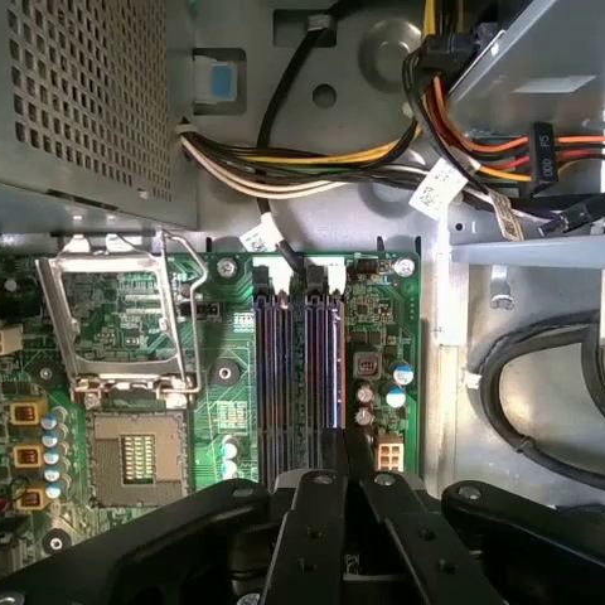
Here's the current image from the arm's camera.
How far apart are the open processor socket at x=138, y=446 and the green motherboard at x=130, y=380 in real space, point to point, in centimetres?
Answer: 3.1cm.
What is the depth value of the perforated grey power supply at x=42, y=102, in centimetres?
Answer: 8.5cm.
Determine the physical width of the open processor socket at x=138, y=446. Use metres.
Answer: 0.041m.
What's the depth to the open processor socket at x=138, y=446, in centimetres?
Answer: 21.0cm.
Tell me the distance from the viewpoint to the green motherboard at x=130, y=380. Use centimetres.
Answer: 20.0cm.
